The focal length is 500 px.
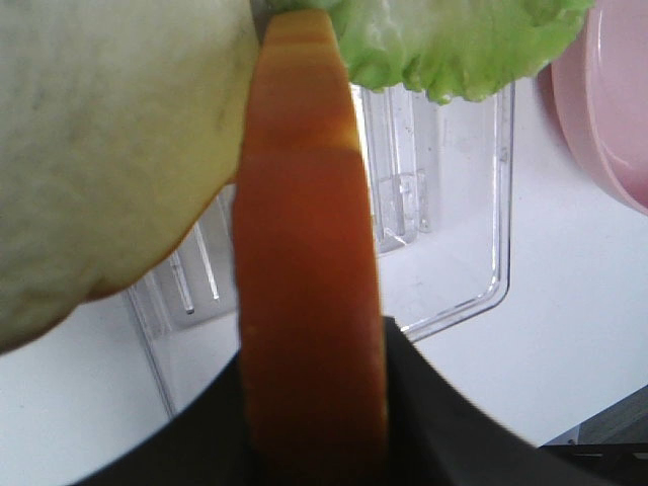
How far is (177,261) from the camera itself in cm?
18.8

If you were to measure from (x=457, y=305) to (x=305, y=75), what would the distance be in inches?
5.12

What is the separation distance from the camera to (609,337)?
33.8 centimetres

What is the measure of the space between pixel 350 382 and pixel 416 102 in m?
0.16

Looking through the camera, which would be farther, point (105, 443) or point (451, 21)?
point (105, 443)

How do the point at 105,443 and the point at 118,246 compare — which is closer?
the point at 118,246

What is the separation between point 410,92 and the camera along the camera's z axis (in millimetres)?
205

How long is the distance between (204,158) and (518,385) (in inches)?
10.57

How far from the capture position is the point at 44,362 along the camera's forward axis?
7.10 inches

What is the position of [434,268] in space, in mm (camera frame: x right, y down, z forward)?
(56, 24, 247)

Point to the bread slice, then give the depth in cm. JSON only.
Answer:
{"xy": [309, 253], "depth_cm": 6.4}

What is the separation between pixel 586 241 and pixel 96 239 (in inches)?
10.94

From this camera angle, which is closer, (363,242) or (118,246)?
(363,242)

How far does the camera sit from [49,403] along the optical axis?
18.6cm

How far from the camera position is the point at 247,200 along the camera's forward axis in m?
0.07

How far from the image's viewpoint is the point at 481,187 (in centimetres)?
24.2

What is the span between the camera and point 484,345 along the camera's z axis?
285 millimetres

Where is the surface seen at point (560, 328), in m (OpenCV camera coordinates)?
(0.147, 0.066, 0.311)
